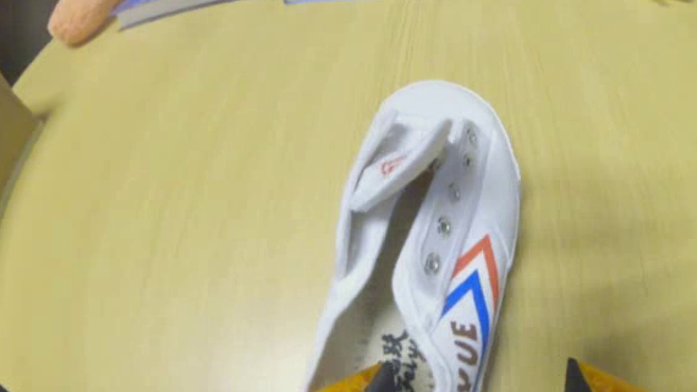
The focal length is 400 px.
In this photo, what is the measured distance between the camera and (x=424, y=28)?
0.35 meters

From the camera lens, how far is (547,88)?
289 mm

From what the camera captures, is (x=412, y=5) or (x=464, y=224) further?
(x=412, y=5)

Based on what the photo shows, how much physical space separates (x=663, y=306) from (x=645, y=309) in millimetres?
15

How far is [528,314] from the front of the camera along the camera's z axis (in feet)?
0.68

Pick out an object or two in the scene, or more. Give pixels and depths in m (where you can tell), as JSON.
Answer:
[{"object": "orange sponge", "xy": [84, 5]}, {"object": "white shoe", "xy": [431, 259]}, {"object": "pale wood table", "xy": [653, 173], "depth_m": 0.234}]

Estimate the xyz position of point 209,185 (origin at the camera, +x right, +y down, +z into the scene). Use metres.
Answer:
(-0.109, -0.010, 0.299)

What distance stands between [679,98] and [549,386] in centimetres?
31.1

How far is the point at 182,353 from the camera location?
0.24 meters

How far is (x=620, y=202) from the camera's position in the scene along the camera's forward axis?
0.23 m

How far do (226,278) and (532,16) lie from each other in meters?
0.39

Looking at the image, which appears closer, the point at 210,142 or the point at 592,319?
the point at 592,319

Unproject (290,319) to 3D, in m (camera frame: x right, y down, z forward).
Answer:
(-0.040, 0.084, 0.238)

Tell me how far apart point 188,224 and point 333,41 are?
0.733 feet

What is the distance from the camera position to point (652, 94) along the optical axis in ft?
0.89

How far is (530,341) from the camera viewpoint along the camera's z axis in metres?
0.20

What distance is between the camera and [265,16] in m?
0.41

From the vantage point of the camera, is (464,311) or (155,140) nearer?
(464,311)
